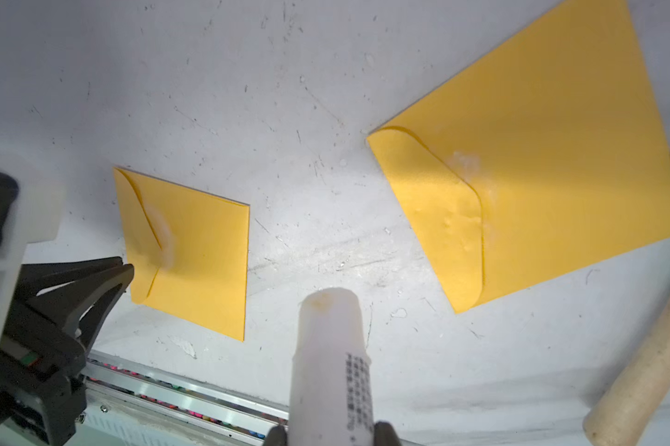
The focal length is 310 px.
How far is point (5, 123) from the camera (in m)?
0.243
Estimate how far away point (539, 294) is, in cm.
17.4
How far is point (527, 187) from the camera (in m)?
0.154
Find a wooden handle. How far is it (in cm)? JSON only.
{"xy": [616, 422], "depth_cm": 16.4}
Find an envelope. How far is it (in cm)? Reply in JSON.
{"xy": [526, 164], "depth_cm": 15.1}
